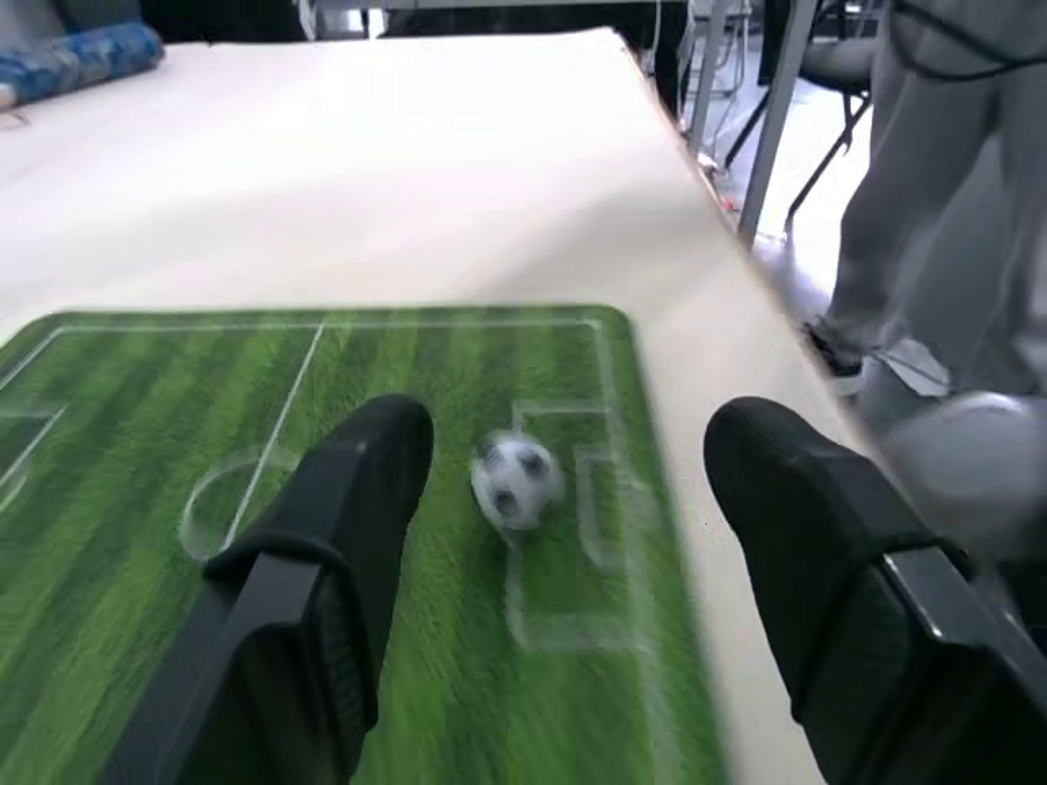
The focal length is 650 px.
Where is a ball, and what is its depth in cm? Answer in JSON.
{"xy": [516, 479], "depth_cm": 16.4}
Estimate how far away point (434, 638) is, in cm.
14.6
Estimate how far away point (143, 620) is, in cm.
15.5
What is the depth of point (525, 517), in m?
0.16
